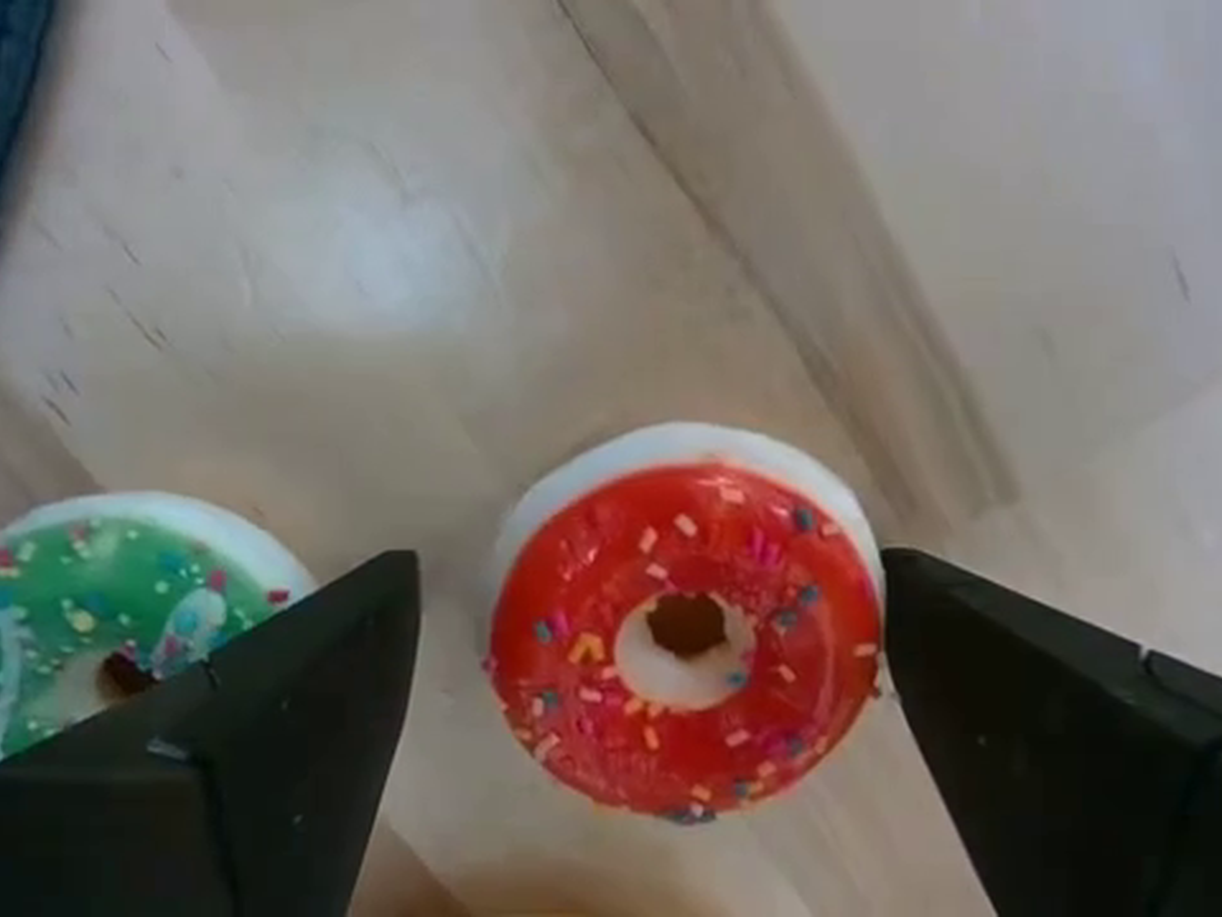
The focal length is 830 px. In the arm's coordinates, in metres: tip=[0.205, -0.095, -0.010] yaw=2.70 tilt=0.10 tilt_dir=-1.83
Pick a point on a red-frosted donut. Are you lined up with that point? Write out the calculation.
Red-frosted donut: at (686, 622)
Going straight down, the gripper lands at: (670, 599)
Gap right in the picture ≈ 0.000 m
Gap up in the picture ≈ 0.002 m
Picture right, in the arm's axes = (cos(yaw), sin(yaw)) = (cos(2.70), sin(2.70)) = (-0.904, 0.427)
Picture up, in the arm's axes = (-sin(yaw), cos(yaw)) = (-0.427, -0.904)
Move = gap right × picture right + gap up × picture up = 0.000 × (-0.904, 0.427) + 0.002 × (-0.427, -0.904) = (-0.001, -0.002) m
Target = tip + move = (0.205, -0.095) + (-0.001, -0.002) = (0.204, -0.097) m
Length of the move = √((-0.001)² + (-0.002)²) = 0.002 m
Lined up (within 0.02 m)? 0.002 < 0.02, so yes
